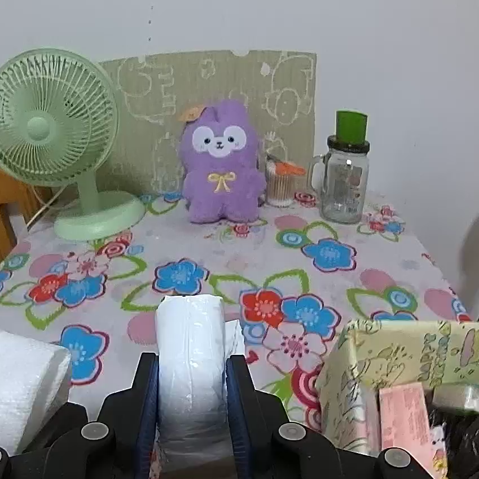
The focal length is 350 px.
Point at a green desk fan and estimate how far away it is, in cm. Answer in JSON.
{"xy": [51, 135], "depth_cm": 42.4}
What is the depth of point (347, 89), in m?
0.542
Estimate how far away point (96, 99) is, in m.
0.413
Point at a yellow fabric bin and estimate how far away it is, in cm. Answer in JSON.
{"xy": [443, 343], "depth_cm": 22.5}
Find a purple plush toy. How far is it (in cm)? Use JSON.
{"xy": [223, 163], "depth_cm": 54.5}
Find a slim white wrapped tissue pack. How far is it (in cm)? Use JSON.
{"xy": [192, 360], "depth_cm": 11.3}
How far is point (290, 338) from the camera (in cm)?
36.1
